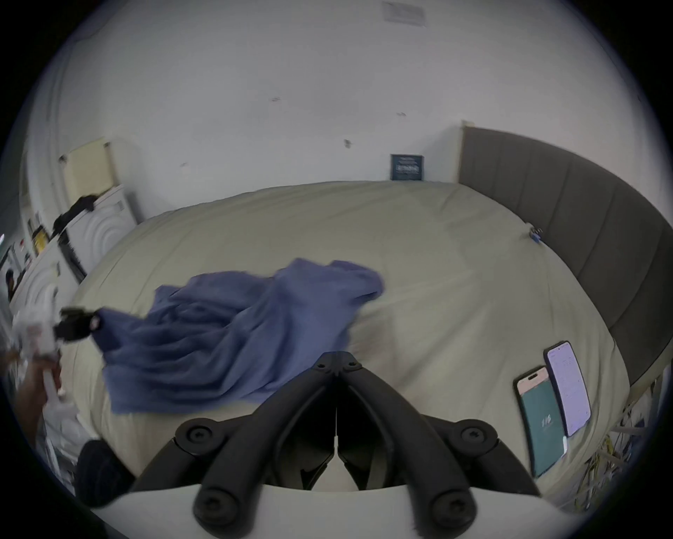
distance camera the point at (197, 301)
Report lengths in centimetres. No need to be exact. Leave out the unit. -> 30
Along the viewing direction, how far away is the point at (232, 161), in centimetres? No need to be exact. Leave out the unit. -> 89
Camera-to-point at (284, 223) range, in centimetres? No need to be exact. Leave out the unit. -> 55
